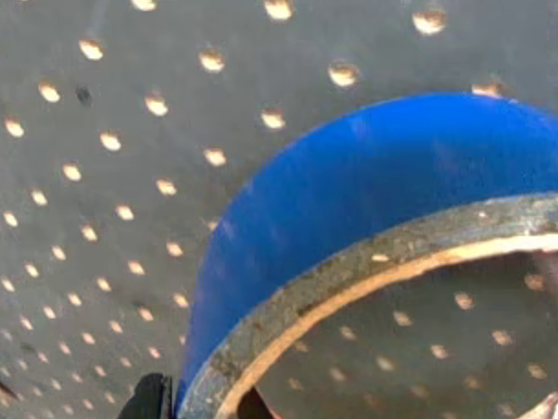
### Tell me how far into the scene point column 154, row 377 sits, measured from the camera. Answer in a sentence.
It's roughly 0.09 m from the lens.

### Tell me how far into the scene point column 227, row 169 sits, measured from the camera. Answer in a sentence.
It's roughly 0.14 m from the lens.

### Tell me how far into the scene point column 81, row 306 sits, measured from the camera. Answer in a sentence.
It's roughly 0.20 m from the lens.

### Tell me how far into the scene point column 150, row 315 sits, measured from the camera. Answer in a sentence.
It's roughly 0.20 m from the lens.

